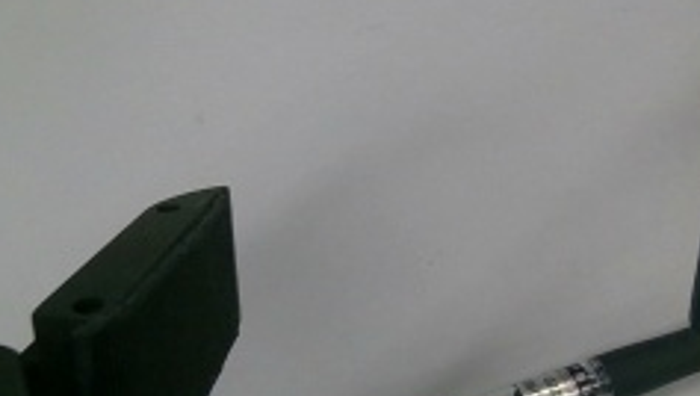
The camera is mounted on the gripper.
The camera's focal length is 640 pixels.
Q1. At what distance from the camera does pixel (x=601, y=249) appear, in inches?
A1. Approximately 6.5 inches

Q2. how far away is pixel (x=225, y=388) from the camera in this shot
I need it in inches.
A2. Approximately 6.1 inches

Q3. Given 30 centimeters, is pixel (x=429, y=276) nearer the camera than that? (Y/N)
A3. Y

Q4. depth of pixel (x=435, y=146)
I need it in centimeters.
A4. Approximately 18.3 centimeters

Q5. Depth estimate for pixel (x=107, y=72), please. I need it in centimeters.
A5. Approximately 20.1 centimeters

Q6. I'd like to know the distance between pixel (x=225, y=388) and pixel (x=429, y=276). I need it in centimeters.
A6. Approximately 5.7 centimeters

